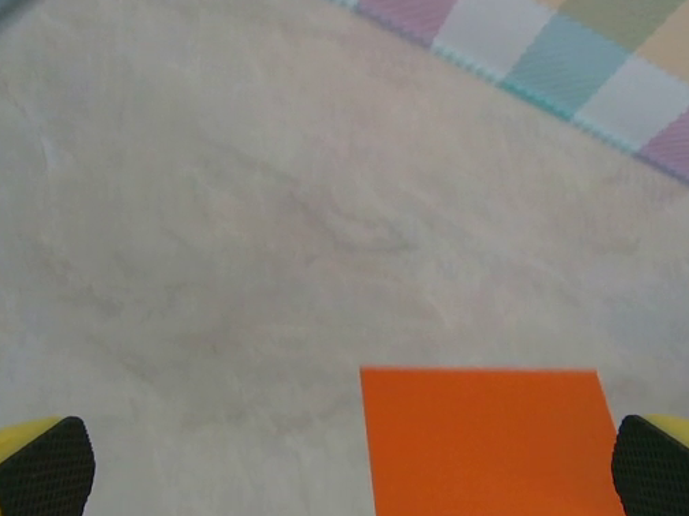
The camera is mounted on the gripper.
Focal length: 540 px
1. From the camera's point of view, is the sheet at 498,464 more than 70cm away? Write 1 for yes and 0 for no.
0
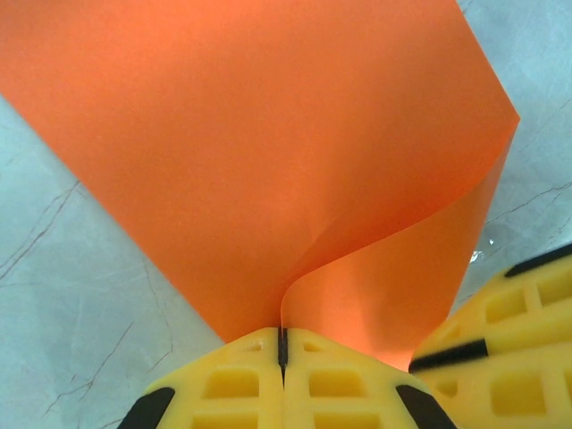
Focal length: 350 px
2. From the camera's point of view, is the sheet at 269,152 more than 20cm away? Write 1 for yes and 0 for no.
0
